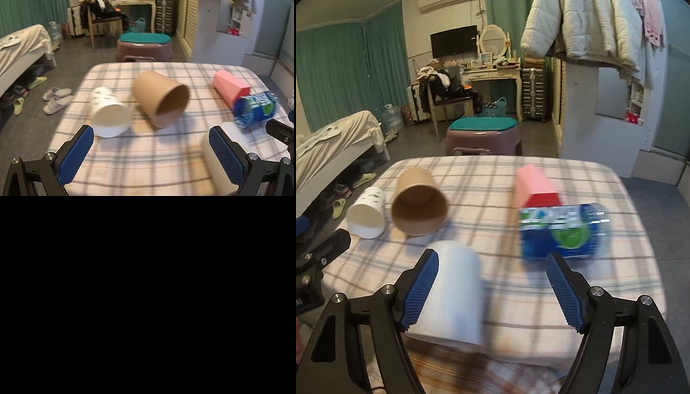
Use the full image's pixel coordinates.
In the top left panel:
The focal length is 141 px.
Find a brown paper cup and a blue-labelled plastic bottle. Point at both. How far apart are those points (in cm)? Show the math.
Brown paper cup: at (161, 99), depth: about 21.1 cm
Blue-labelled plastic bottle: at (255, 111), depth: about 20.5 cm
Difference in the image plane: about 18.1 cm
Depth difference = 21.1 - 20.5 = 0.6 cm
Total distance = sqrt(difference in the image plane^2 + depth difference^2) = sqrt(18.1^2 + 0.6^2) = 18.1 cm
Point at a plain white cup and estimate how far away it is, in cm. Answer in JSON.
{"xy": [215, 168], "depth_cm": 16.1}
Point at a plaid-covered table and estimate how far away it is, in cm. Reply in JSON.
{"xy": [133, 159], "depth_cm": 20.4}
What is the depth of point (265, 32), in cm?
109.1
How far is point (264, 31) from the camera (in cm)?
108.5
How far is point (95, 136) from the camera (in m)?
0.24
